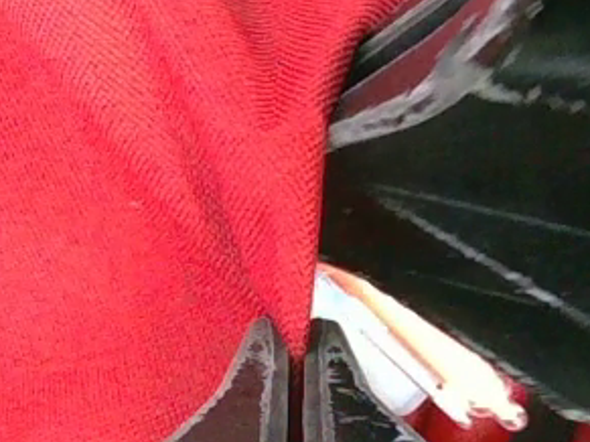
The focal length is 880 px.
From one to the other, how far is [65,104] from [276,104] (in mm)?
78

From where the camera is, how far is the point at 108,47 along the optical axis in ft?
0.52

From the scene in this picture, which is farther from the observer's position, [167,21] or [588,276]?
[167,21]

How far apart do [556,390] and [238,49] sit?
0.08m

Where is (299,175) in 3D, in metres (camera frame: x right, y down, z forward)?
(0.001, -0.007, 0.143)

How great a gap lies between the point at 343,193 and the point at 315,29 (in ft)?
0.12

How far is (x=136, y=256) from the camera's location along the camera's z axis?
8.02 inches

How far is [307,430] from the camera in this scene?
99 millimetres

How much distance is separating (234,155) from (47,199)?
73mm

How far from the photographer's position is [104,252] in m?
0.20

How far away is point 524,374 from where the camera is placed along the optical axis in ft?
0.46

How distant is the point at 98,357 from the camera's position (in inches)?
7.84

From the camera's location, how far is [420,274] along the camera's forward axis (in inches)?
5.78

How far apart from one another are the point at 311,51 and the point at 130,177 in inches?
2.57

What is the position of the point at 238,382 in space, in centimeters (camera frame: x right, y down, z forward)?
(-0.7, 2.1, 11.3)

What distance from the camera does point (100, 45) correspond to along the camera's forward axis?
157 mm

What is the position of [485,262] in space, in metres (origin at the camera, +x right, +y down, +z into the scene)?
(0.030, 0.006, 0.135)

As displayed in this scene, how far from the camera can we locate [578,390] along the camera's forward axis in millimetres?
133

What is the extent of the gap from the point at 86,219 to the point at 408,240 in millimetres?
91
